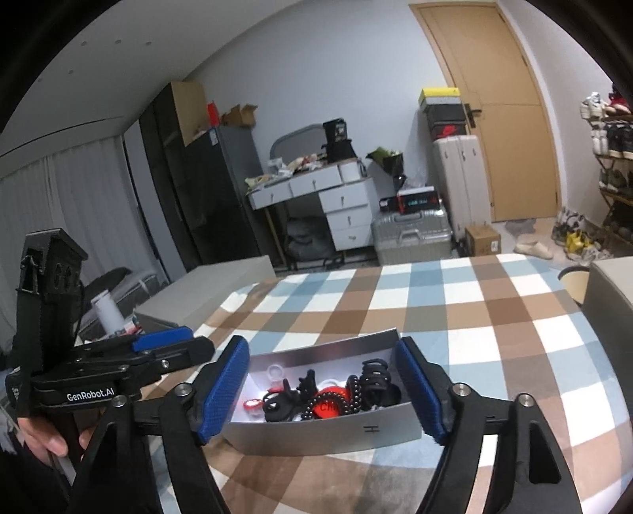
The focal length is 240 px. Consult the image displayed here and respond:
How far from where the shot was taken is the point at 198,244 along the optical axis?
7.895 ft

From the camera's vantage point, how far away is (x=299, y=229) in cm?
207.0

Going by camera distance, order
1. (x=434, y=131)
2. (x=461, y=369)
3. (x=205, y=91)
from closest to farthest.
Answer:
(x=461, y=369) < (x=434, y=131) < (x=205, y=91)

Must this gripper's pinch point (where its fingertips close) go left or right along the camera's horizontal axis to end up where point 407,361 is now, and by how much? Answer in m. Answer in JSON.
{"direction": "right", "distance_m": 0.035}

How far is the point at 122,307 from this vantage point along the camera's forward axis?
4.001ft

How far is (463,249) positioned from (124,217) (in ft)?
12.961

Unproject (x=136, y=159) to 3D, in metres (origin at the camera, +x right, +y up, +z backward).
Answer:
(-2.404, 1.485, -2.169)

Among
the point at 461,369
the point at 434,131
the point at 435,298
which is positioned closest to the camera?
the point at 461,369

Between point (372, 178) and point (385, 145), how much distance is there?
12.38 inches

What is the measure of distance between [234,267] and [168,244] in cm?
255.6

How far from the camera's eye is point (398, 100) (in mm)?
1538

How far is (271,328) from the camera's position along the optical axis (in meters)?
0.428

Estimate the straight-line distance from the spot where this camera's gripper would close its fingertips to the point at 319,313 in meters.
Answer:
0.305

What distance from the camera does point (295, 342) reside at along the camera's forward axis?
371 millimetres

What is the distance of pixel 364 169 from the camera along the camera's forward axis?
5.515 feet

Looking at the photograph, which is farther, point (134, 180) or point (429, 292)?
point (134, 180)

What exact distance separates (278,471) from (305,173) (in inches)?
68.92

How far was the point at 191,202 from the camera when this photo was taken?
216.6cm

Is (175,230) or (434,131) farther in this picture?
(175,230)

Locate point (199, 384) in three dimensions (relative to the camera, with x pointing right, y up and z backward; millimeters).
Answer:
(-46, -40, -75)

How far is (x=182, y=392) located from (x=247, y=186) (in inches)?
86.07

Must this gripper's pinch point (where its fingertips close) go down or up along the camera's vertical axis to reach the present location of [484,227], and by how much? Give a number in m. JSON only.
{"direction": "up", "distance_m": 0.333}

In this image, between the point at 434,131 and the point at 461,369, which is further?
the point at 434,131

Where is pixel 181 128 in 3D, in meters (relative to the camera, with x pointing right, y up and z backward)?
(-1.424, 1.467, -1.805)

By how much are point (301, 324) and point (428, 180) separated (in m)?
1.852

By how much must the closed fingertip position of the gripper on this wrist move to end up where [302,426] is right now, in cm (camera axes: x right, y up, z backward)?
(-1.8, -8.1, -3.4)

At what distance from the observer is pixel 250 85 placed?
71.78 inches
